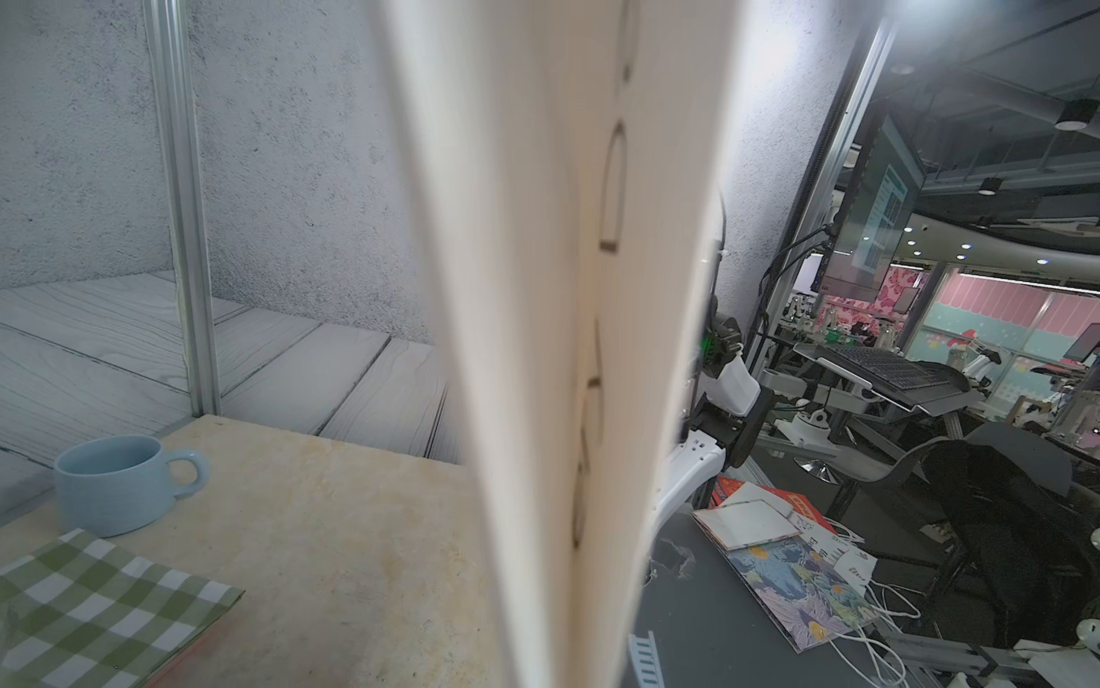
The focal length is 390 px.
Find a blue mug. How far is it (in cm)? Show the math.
Location: (120, 481)
Edge pixels: (124, 435), (141, 527)
Span in the image = √((141 - 124)² + (527 - 435)²) = 94 px
True span ≈ 11.4 cm
Distance from the camera = focal length · true span / span in the image = 390 · 11.4 / 94 = 47.3 cm
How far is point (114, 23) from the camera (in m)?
0.514
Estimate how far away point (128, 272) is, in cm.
58.3
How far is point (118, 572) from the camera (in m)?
0.419
